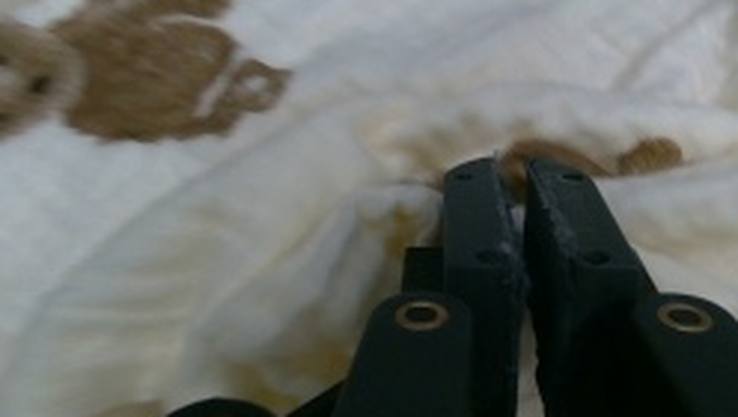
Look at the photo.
1. From where the camera is, is the point at (x=379, y=141) the more distant one compared to the point at (x=37, y=227)? Reply YES or NO.
NO
2. From where the camera is, is the point at (x=620, y=58) the more distant one compared to the point at (x=531, y=180)? Reply YES or NO.
YES
3. From where the camera is, is the point at (x=236, y=201) the more distant one compared to the point at (x=307, y=67)? Reply YES or NO.
NO
4. How far into the scene is the point at (x=498, y=87), counting from the camera?
about 12.0 cm
